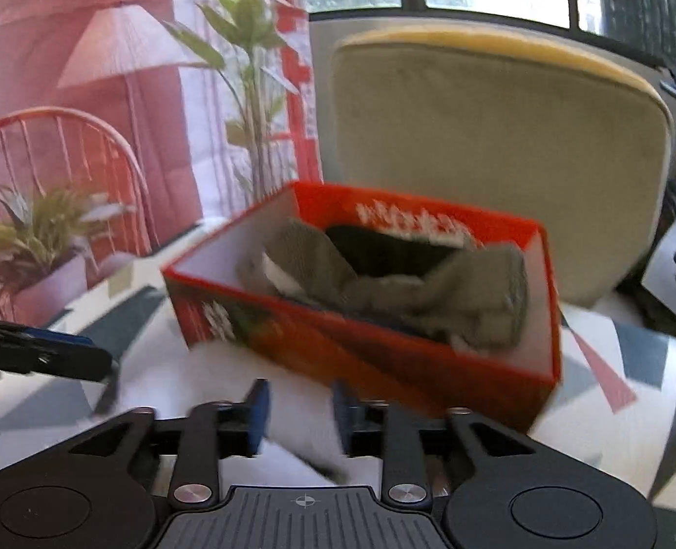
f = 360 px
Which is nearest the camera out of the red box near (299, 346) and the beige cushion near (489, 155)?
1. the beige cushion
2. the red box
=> 2. the red box
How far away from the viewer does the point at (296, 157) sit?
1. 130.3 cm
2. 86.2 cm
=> 2. 86.2 cm
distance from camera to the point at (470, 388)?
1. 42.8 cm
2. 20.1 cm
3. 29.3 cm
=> 2. 20.1 cm
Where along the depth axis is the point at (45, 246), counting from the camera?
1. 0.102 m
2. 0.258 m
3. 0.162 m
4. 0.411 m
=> 4. 0.411 m
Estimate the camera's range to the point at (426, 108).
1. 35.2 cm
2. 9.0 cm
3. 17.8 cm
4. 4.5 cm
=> 1. 35.2 cm
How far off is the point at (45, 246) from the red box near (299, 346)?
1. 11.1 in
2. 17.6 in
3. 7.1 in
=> 2. 17.6 in
